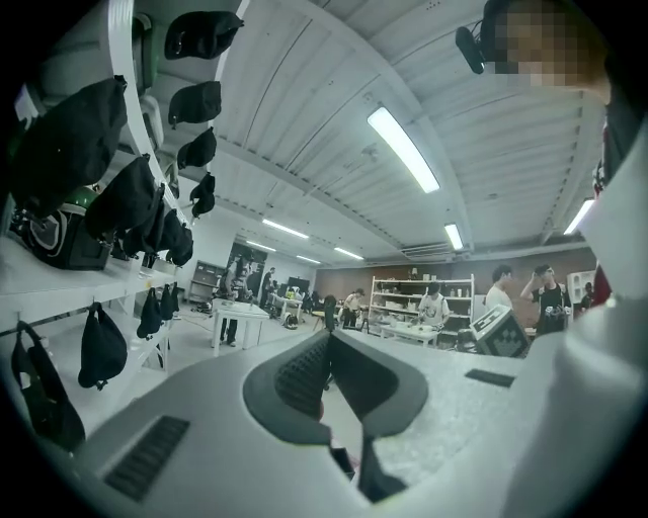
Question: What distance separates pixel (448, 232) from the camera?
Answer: Depth: 2.33 m.

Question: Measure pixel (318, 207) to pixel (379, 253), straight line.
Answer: Roughly 2.78 m in a straight line.

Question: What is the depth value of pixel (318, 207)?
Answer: It's about 3.11 m away.

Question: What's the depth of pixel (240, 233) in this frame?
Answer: 4.23 m or so.

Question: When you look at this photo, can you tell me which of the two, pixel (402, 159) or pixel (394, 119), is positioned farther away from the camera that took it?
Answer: I think pixel (402, 159).

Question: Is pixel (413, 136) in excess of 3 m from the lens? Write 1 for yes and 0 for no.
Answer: 0

